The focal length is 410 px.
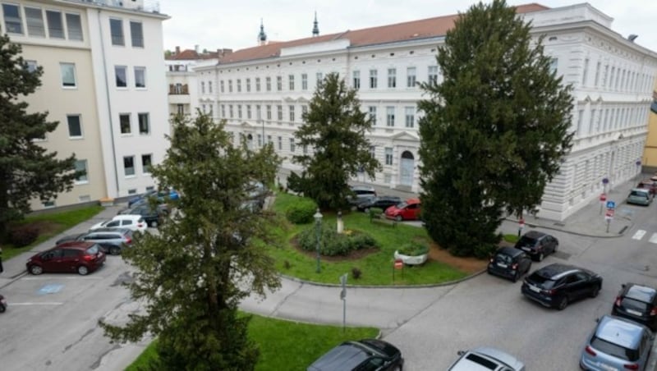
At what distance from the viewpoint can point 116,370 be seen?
12.7 m

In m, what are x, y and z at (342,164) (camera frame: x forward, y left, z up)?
(26.30, -0.86, 1.33)

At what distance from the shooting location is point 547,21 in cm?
2673

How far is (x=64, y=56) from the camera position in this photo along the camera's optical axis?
1157 inches

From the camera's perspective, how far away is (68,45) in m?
29.5

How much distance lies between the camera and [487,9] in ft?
62.5

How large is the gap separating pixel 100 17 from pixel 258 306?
2619 cm

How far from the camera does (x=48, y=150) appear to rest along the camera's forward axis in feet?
96.1

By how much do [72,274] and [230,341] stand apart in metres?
14.3

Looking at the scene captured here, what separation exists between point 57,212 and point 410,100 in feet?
93.4

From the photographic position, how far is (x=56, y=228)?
26.8 metres

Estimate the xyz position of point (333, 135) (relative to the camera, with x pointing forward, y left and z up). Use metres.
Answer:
(26.28, -0.29, 3.15)

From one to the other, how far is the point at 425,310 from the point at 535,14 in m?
21.8

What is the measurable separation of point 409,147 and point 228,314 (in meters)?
28.4

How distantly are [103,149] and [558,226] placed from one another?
33.0 m

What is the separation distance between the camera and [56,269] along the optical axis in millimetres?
20234

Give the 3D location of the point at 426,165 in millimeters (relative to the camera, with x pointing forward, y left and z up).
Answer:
(19922, -4723, 968)

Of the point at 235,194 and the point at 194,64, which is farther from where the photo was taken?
the point at 194,64

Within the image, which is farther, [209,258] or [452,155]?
[452,155]

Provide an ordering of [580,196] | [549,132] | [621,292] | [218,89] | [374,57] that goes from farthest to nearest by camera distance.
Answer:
[218,89], [374,57], [580,196], [549,132], [621,292]

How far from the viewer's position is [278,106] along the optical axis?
47.8 meters

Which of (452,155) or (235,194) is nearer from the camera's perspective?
(235,194)

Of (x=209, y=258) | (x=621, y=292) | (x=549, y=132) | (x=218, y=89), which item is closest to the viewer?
(x=209, y=258)
